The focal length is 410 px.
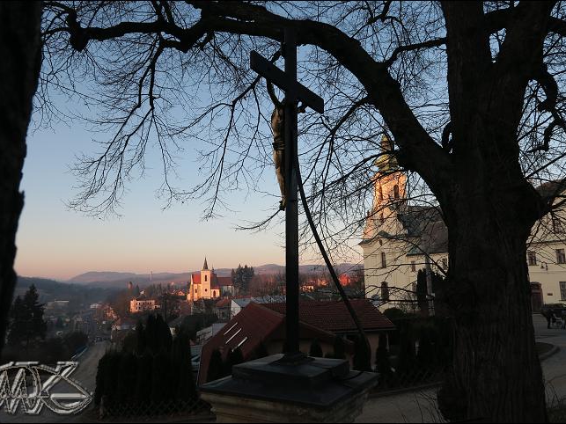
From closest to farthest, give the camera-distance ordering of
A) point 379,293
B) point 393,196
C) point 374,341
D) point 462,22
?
point 462,22 → point 379,293 → point 393,196 → point 374,341

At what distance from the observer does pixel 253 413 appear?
7.45ft

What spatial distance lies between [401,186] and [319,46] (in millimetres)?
2766

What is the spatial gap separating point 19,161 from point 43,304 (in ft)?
119

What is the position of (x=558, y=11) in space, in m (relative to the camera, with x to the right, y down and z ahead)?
(2.92, -2.12, 4.46)

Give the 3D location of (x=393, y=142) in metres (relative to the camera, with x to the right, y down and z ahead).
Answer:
(1.28, -0.81, 4.87)

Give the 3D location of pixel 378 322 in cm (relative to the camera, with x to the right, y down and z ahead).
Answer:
(374, 435, 1638)

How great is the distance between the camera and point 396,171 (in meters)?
5.02

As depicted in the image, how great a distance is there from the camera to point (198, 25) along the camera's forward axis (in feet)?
15.7

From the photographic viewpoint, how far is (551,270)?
7718 millimetres

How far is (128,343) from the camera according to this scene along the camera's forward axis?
78.3ft

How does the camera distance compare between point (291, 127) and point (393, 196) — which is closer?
point (291, 127)

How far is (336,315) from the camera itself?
56.7 feet

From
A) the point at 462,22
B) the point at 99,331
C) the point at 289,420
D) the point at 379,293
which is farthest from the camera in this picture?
the point at 99,331

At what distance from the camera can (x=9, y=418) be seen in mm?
2342

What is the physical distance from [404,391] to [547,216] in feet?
23.8

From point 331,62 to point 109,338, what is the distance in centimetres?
4346

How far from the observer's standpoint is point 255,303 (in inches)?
899

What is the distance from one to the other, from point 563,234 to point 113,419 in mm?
8790

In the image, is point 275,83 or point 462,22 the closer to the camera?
point 275,83

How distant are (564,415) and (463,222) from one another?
6.75 ft

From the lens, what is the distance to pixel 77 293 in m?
36.4

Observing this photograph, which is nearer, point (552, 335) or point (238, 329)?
point (552, 335)
